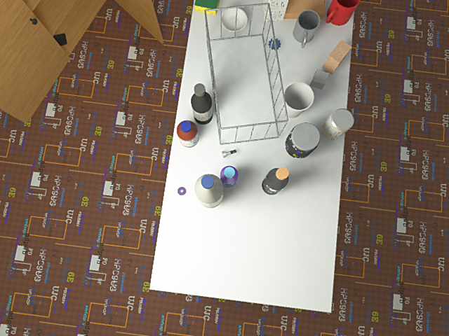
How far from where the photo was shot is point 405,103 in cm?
220.7

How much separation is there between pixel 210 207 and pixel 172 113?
109.3 centimetres

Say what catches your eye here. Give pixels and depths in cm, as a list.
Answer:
- cube [319,79]: 126.4 cm
- jar [302,140]: 115.3 cm

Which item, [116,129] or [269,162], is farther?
[116,129]

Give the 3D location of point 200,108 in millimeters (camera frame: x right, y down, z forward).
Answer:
(-66, -167, 1131)

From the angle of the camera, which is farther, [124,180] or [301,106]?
[124,180]

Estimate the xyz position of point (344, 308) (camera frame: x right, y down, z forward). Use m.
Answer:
(0.594, 0.699, 2.015)

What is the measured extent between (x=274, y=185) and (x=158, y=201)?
1126mm

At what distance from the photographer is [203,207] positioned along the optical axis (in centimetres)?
123.1

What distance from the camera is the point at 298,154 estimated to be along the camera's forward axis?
1.201 meters

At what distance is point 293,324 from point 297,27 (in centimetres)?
142.0

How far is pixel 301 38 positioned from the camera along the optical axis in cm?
130.2

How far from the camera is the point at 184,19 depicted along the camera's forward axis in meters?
2.284

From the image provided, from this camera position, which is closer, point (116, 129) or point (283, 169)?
point (283, 169)

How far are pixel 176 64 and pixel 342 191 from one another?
1.128 metres

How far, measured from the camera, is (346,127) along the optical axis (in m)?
1.154

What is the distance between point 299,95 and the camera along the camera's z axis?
1254 millimetres

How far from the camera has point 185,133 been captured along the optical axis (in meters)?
1.152
